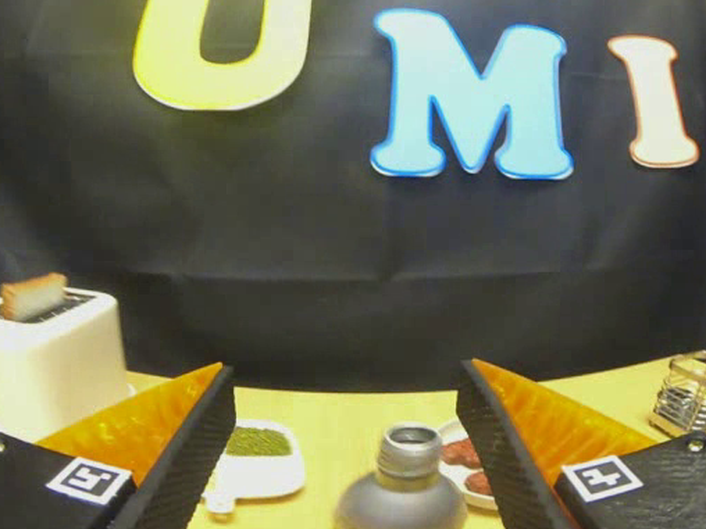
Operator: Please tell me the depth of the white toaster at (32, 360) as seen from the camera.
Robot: 28.8 cm
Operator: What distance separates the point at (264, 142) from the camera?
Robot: 57.2 cm
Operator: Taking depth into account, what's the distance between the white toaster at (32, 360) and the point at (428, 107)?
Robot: 57.4 cm
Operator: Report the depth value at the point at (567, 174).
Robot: 61.9 cm
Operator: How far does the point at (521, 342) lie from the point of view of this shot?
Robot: 64.2 cm
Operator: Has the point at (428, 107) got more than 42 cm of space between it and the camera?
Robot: yes
